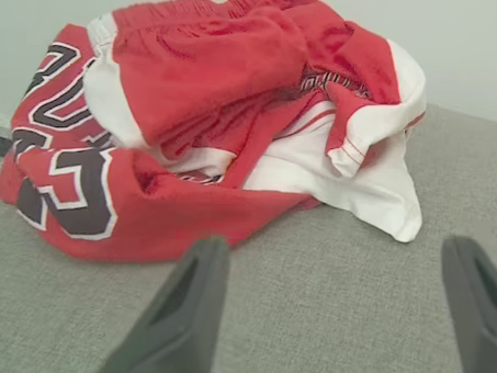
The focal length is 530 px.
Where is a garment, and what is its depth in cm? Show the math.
Position in the image: (215, 112)
Edge pixels: (12, 134), (424, 103)
Size in pixels = √((424 − 12)² + (134 − 103)²) = 413 px
Physical size ≈ 22.7 cm
Depth = focal length × physical size / size in pixels = 530 × 22.7 / 413 = 29.1 cm
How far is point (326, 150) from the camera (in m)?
0.30
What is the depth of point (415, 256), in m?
0.29
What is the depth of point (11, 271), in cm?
26.0
